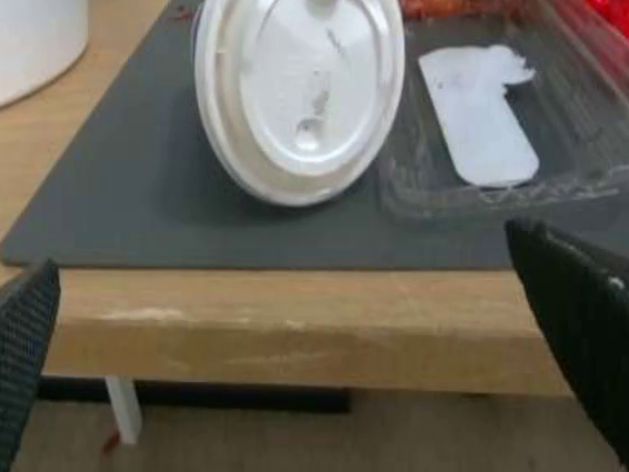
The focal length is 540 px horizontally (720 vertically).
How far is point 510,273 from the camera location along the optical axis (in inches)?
8.51

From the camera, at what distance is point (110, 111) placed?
336mm

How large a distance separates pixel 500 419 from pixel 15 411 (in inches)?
46.25

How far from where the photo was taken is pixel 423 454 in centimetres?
109.8

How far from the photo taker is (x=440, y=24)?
1.227 ft

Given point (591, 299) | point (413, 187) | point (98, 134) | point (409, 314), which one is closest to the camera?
point (591, 299)

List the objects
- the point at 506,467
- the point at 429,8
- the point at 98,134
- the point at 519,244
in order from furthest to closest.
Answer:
the point at 506,467 → the point at 429,8 → the point at 98,134 → the point at 519,244

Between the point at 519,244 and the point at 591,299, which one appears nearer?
the point at 591,299

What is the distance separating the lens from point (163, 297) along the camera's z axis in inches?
8.50

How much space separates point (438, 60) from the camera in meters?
0.336

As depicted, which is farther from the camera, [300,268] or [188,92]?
[188,92]

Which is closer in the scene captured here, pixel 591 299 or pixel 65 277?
pixel 591 299

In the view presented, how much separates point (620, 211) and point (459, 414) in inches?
38.95

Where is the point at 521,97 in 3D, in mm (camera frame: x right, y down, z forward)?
(105, -54, 294)

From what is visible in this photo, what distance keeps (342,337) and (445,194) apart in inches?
2.48

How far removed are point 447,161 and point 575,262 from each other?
0.543ft

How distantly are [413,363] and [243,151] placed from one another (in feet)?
0.294

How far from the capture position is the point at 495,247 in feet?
0.735

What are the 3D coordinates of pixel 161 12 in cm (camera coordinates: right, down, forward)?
(-14.0, -15.5, 47.9)

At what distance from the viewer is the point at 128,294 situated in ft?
0.714

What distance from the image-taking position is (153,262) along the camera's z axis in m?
0.228

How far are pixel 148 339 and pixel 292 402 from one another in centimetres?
99.9

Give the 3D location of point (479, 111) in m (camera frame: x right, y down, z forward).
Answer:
(0.083, -0.048, 0.289)
